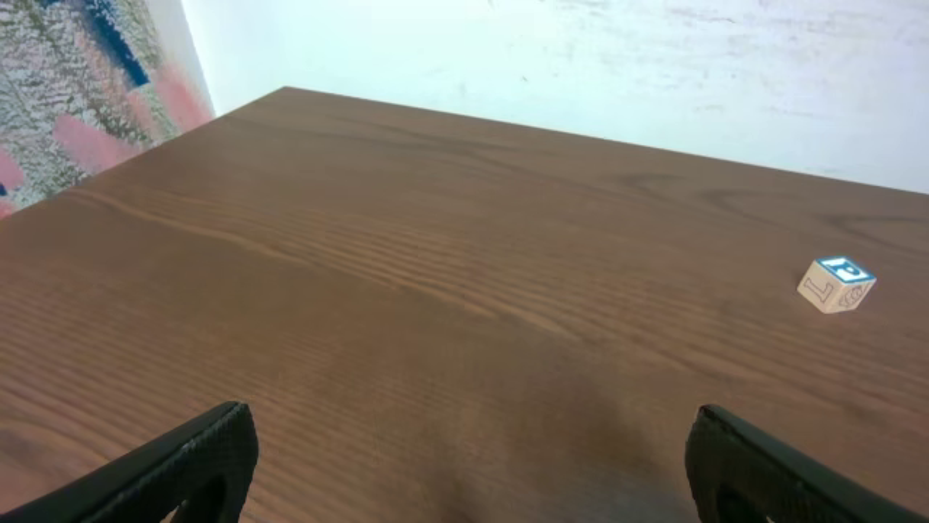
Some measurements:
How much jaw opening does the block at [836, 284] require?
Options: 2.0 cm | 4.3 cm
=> 4.3 cm
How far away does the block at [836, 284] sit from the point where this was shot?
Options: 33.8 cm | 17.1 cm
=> 33.8 cm
